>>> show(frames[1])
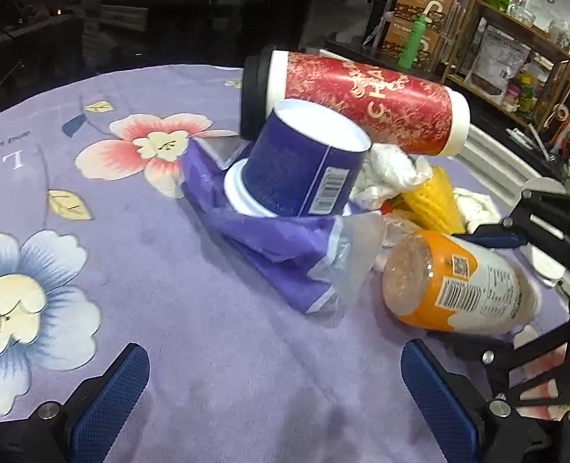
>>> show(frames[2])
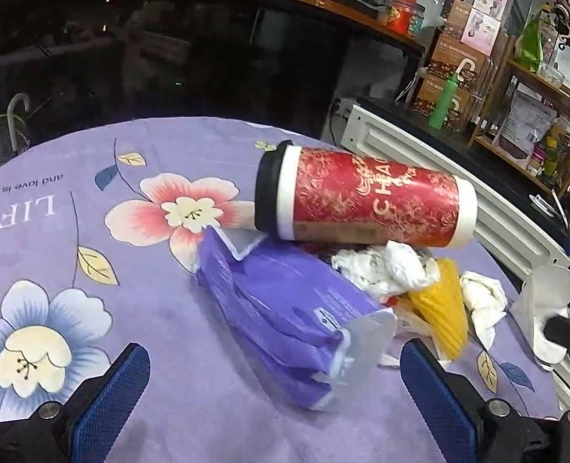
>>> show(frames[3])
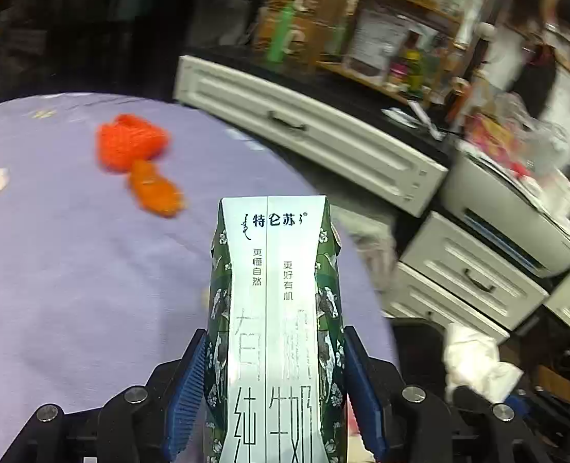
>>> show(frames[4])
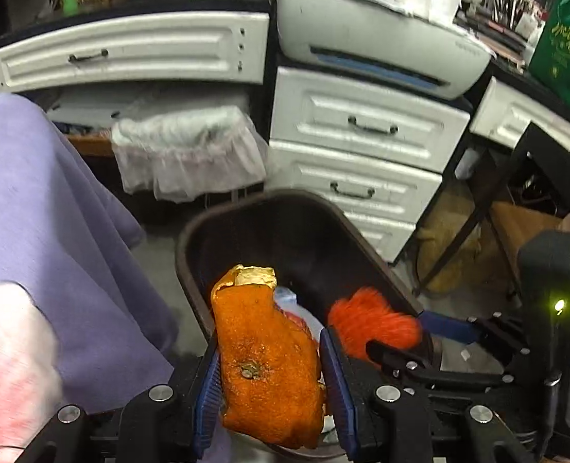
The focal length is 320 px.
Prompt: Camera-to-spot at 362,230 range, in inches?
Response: 33.1 inches

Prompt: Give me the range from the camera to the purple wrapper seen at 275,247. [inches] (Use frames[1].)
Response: 6.5 inches

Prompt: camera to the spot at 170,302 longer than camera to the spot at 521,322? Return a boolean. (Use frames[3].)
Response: False

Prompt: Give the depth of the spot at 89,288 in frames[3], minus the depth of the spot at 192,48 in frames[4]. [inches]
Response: -12.8 inches

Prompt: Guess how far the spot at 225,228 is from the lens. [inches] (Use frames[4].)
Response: 15.1 inches

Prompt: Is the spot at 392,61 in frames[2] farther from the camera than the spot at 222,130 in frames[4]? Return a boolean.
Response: True

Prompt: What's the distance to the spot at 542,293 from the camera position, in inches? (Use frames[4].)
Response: 3.9 inches

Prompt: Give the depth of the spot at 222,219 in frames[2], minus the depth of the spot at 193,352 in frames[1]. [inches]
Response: 6.3 inches

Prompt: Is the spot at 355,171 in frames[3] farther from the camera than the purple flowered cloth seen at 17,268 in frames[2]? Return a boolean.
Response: True

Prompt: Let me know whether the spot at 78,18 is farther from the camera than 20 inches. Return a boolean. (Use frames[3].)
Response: True

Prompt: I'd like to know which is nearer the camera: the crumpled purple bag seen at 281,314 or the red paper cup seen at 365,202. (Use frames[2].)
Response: The crumpled purple bag

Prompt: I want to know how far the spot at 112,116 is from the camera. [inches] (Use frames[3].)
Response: 15.0 inches

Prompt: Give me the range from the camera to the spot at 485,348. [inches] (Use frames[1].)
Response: 6.3 inches

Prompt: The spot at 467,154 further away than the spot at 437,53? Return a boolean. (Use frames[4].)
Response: True

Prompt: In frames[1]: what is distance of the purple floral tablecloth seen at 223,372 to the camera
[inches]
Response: 5.8 inches

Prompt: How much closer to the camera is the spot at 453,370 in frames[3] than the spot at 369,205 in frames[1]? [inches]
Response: 1.8 inches

